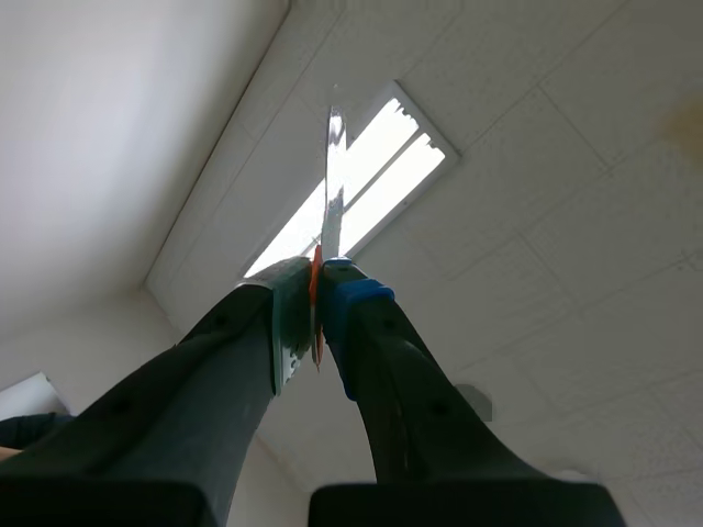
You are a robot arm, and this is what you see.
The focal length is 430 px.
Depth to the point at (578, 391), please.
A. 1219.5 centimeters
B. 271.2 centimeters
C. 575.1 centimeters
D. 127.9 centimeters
D
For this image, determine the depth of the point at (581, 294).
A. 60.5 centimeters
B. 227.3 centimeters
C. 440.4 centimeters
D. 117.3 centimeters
D
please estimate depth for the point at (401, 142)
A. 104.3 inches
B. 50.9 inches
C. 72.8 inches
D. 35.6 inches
B
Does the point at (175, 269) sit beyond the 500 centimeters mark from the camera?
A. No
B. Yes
A
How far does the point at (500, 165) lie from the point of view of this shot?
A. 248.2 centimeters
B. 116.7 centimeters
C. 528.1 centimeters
B
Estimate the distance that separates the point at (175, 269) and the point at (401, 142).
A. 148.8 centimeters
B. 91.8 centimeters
A
